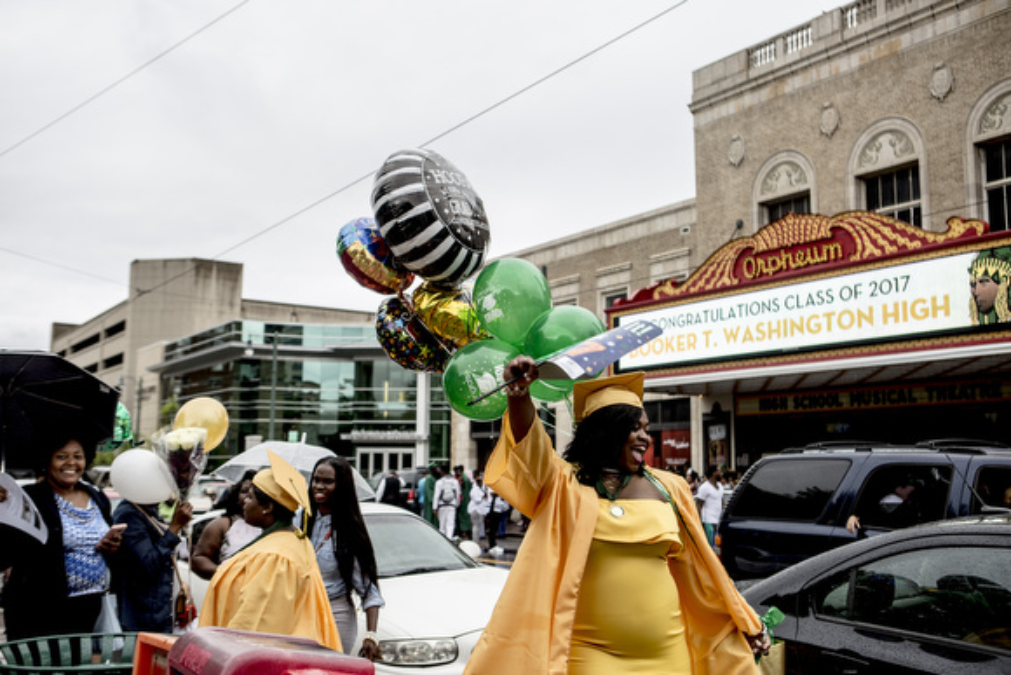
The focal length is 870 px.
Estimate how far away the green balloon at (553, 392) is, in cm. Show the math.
Opposite edges: (530, 390), (571, 391)
Actual size ≈ 18.2 cm
Size in pixels = √((571 - 530)² + (391 - 390)²) = 41 px
Distance from the camera = focal length · actual size / size in pixels = 870 · 18.2 / 41 = 386.2 cm
